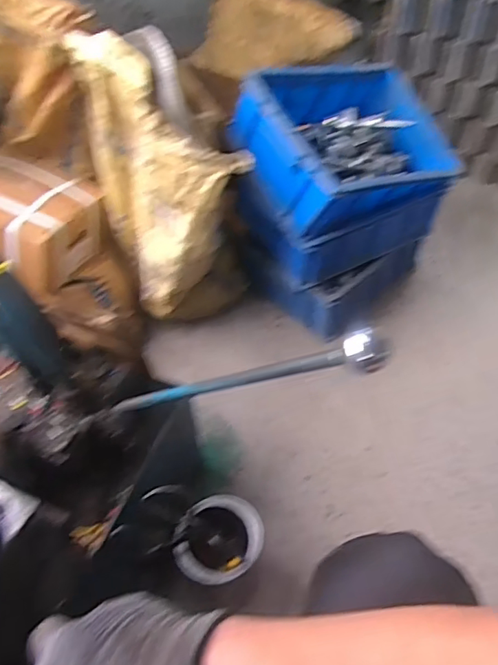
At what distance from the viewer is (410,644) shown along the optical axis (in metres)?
0.291

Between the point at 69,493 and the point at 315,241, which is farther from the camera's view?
the point at 315,241

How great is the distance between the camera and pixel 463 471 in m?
0.981

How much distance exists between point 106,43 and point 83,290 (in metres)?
0.446

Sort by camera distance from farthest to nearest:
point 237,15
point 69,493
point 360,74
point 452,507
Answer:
point 237,15 > point 360,74 > point 452,507 > point 69,493

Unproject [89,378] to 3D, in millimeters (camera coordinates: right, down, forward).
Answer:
(-212, 61, 691)

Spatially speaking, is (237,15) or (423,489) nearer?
(423,489)

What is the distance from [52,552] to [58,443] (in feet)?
0.436

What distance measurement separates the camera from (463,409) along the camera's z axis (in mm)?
1034

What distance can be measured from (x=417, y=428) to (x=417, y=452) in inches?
1.82

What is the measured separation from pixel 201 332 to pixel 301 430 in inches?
13.74

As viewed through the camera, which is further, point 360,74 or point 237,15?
point 237,15

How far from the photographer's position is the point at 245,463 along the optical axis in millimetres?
1021

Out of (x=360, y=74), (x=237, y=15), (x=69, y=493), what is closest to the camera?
(x=69, y=493)

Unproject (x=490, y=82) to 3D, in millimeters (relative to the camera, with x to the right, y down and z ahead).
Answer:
(666, -691, 1431)

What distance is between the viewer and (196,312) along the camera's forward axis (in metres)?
1.224

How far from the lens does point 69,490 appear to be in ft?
2.363

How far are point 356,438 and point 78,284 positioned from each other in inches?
25.20

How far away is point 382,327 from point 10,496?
0.891m

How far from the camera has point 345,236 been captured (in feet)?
3.507

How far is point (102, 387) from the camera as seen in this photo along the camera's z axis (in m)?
0.676

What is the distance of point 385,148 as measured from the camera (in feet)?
3.637

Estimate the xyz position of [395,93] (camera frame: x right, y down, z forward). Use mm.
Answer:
(326, -533, 1154)
